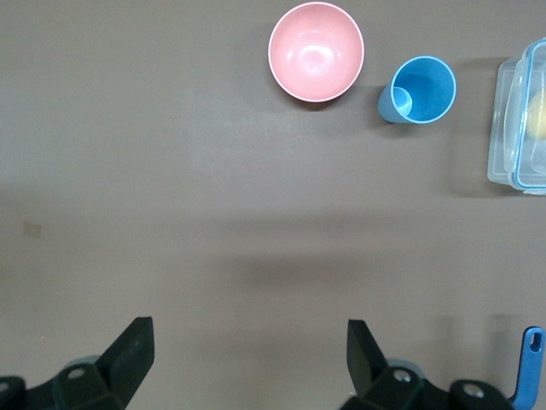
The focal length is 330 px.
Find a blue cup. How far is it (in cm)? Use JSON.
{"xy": [420, 94], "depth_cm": 48.9}
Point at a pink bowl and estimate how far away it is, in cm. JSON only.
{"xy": [316, 42], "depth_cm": 49.5}
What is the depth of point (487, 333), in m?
0.57
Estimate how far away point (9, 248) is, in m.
0.56
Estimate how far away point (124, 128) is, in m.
0.53
